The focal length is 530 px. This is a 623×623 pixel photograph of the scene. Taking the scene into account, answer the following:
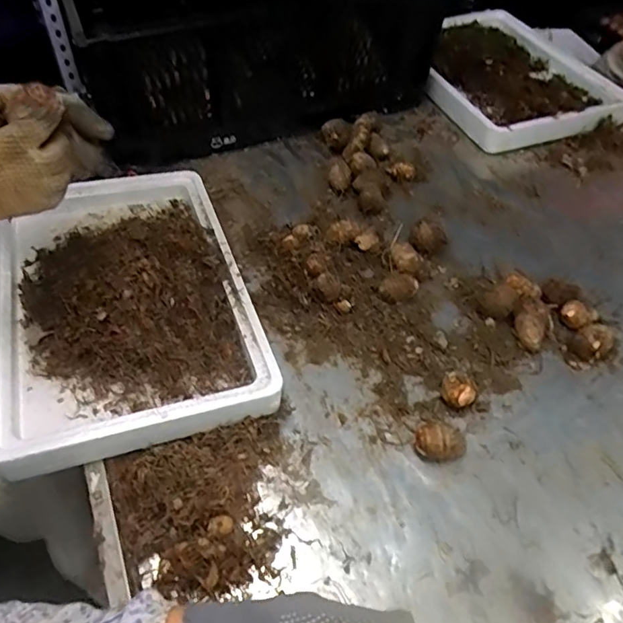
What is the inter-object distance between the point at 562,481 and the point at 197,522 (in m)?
0.380

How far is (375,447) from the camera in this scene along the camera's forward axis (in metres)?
0.584

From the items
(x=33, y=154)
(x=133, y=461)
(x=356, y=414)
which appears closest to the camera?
(x=33, y=154)

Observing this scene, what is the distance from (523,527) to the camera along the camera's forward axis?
528 millimetres

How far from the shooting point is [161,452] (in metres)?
0.541

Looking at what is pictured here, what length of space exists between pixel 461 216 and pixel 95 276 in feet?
1.841

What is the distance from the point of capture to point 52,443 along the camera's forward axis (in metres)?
0.500

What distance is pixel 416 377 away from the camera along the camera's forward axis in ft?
2.106

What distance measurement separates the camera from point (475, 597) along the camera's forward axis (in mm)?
487

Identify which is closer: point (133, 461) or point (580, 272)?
point (133, 461)

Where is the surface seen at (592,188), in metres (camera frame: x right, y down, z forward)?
(0.467, -0.204, 0.899)

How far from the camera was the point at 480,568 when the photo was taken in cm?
50.3

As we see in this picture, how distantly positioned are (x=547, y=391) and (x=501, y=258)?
0.237m

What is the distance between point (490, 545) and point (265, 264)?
0.457 m

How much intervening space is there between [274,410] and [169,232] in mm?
299

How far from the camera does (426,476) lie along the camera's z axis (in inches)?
22.17

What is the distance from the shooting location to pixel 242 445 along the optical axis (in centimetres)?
56.4

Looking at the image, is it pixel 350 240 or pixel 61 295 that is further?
pixel 350 240

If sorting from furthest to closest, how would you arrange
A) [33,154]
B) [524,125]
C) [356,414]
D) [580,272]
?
[524,125], [580,272], [356,414], [33,154]

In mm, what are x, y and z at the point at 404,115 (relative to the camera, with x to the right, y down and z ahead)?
(187, -395, 1078)

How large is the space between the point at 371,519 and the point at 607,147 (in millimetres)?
818

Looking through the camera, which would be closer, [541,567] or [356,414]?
[541,567]

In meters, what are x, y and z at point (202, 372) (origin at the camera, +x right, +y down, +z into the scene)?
(-0.126, 0.070, 0.603)
